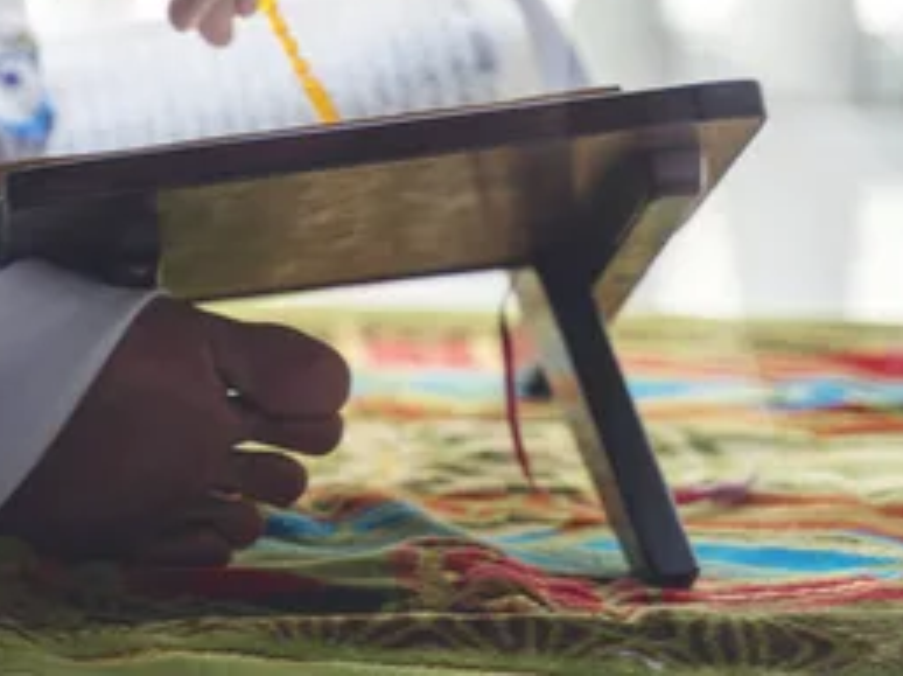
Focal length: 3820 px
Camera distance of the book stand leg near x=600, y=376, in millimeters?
1378
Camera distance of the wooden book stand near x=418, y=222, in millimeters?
1322
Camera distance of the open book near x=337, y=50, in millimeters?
1477
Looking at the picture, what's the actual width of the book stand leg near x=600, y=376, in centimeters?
2.6
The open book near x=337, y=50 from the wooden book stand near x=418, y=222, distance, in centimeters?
16.6
